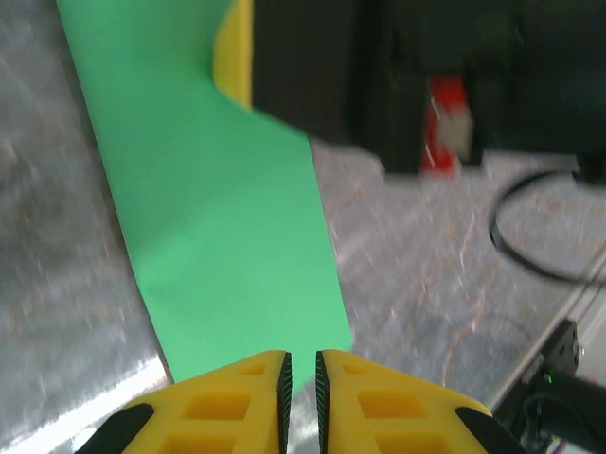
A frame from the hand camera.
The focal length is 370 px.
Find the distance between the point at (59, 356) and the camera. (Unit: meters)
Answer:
It's 0.123m away.
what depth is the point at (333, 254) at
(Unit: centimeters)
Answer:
The camera is 19.5cm from the point at (333, 254).
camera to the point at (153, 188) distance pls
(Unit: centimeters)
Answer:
The point at (153, 188) sits about 13.7cm away.
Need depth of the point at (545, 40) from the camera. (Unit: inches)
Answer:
It's roughly 3.2in from the lens.
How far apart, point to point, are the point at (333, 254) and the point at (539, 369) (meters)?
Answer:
I'd say 0.314m.
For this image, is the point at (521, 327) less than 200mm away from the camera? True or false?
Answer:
false
